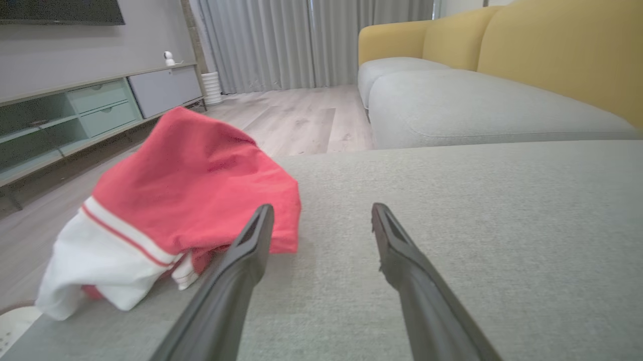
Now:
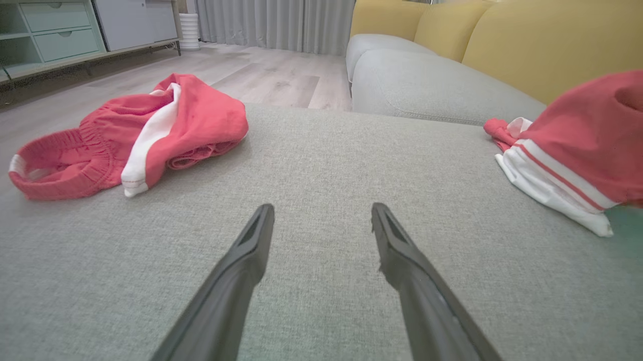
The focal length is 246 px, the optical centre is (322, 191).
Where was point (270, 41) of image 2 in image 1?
[284, 83]
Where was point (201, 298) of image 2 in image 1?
on the gripper
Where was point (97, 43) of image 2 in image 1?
[134, 113]
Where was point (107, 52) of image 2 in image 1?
[143, 119]
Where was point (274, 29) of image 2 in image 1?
[286, 72]
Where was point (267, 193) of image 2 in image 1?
[313, 266]
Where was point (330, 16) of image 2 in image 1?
[337, 50]
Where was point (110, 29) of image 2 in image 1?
[144, 99]
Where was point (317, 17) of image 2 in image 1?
[324, 53]
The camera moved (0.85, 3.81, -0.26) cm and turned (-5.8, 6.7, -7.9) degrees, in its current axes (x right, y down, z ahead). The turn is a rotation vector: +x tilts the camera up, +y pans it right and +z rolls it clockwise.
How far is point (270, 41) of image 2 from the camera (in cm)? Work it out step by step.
In image 1: (284, 83)
Lens distortion: small
Corrected for the turn = (284, 83) rotated by (5.8, -6.7, 7.9) degrees = (269, 42)
Shift in x = 269 - 270 = -1 px, too small to triangulate
Depth ≈ 322.7 cm
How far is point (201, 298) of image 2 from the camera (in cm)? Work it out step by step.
In image 1: it moves with the camera, so can't triangulate
Depth ≈ 6.3 cm
